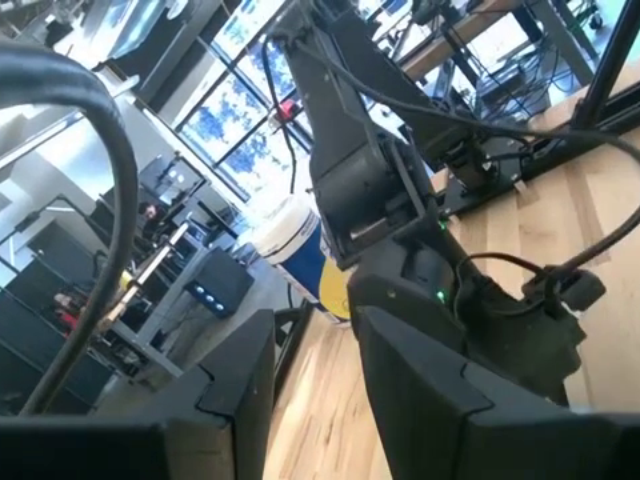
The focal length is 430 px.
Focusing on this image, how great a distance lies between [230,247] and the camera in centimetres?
468.2

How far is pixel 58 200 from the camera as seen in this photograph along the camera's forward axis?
13.400 ft

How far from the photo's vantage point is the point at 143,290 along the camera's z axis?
3514 millimetres

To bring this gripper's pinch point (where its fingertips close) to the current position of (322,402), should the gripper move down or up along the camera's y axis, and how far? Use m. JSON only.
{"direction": "down", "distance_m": 0.208}

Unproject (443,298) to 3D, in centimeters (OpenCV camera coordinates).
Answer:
(7.4, 3.5, 26.8)

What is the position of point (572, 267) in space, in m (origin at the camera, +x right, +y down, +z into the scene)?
(0.196, 0.021, 0.353)

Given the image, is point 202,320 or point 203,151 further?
point 203,151

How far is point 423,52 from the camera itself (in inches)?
73.55

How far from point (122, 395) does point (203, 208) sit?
208.1 centimetres

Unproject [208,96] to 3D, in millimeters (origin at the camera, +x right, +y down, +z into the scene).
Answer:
(-1304, -1669, 4940)

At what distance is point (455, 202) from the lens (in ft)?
2.340

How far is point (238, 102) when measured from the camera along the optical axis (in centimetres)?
495.8

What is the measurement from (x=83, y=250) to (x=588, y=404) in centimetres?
430.5

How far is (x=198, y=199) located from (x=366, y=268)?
466.5 centimetres

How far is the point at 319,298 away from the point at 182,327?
139.58 inches

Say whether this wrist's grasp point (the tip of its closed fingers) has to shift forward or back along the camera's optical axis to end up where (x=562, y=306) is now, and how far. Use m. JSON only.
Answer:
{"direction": "forward", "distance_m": 0.205}

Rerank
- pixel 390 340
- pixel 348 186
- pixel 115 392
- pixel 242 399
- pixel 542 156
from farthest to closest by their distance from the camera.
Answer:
pixel 115 392 > pixel 542 156 > pixel 348 186 > pixel 390 340 > pixel 242 399

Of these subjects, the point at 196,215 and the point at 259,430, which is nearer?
the point at 259,430

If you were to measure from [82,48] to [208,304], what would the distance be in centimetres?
272.5

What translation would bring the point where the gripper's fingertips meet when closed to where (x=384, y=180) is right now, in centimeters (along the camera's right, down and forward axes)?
(4.4, -6.1, 19.5)

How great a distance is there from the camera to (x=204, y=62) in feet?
15.752

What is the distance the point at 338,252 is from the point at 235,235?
4.743 meters

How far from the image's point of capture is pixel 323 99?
357 millimetres

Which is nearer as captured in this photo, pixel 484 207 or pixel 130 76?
pixel 484 207

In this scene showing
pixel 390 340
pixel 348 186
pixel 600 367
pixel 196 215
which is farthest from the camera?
pixel 196 215

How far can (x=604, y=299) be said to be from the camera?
427 millimetres

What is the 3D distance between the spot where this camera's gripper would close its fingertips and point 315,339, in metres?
0.660
